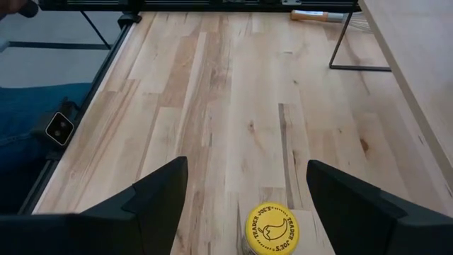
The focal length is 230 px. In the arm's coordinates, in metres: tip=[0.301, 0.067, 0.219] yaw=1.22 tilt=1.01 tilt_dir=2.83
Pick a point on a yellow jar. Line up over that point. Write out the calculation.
Yellow jar: pixel (271, 238)
Spot straight below the gripper: (245, 232)
Gap right in the picture ≈ 0.022 m
Gap up in the picture ≈ -0.006 m
Picture right, in the arm's axes = (cos(yaw), sin(yaw)) = (cos(1.22), sin(1.22)) = (0.344, 0.939)
Picture up, in the arm's axes = (-sin(yaw), cos(yaw)) = (-0.939, 0.344)
Move = gap right × picture right + gap up × picture up = 0.022 × (0.344, 0.939) + (-0.006) × (-0.939, 0.344) = (0.013, 0.019) m
Target = tip + move = (0.301, 0.067) + (0.013, 0.019) = (0.314, 0.086) m
Length of the move = √(0.013² + 0.019²) = 0.023 m
Already lined up (within 0.02 m)? 0.023 ≥ 0.02, so no
